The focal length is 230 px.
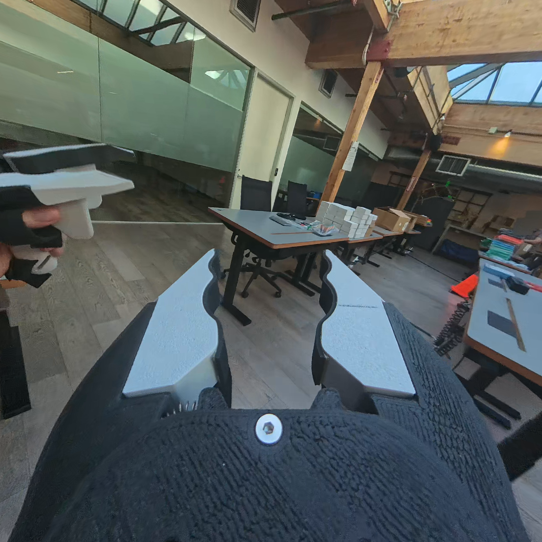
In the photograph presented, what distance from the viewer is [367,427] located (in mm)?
50

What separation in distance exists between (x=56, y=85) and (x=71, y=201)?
3192 mm

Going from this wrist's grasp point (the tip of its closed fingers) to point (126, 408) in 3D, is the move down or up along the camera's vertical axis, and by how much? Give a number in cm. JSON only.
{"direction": "down", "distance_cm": 4.8}

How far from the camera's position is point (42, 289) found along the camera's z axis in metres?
1.61

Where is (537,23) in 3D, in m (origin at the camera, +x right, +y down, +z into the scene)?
(2.629, -2.437, 2.242)

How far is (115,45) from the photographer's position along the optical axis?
7.535 feet

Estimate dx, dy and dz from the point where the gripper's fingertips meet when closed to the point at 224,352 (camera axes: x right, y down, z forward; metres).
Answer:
(-0.016, 0.042, -0.075)

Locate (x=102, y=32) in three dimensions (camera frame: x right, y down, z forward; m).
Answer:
(-1.626, -2.303, 2.199)

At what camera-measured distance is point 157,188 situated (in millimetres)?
3248

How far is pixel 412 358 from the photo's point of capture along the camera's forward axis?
69 mm

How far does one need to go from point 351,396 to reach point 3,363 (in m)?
1.69

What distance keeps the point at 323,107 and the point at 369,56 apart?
1506 millimetres

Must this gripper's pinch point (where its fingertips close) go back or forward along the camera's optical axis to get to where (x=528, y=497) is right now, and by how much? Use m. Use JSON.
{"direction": "forward", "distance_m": 1.057}

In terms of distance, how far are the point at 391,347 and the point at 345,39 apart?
4.95 m

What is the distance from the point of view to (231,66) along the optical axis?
3.15 metres

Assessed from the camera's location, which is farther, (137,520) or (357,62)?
(357,62)

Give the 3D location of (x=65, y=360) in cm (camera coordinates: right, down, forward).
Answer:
(-109.3, 47.3, 120.8)

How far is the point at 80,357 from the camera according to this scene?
124.5cm

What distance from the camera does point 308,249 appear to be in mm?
1879

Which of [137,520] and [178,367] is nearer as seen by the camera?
[137,520]

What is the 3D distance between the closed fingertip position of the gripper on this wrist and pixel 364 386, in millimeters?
105

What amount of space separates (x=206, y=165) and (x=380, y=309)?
13.072 feet

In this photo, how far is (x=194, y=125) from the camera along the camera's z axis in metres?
3.16

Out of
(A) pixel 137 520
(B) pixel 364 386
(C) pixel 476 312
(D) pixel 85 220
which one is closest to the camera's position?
(A) pixel 137 520

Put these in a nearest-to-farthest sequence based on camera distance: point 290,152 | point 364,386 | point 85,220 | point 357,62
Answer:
1. point 364,386
2. point 85,220
3. point 357,62
4. point 290,152

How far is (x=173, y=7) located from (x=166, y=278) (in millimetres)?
2897

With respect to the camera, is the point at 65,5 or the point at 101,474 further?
the point at 65,5
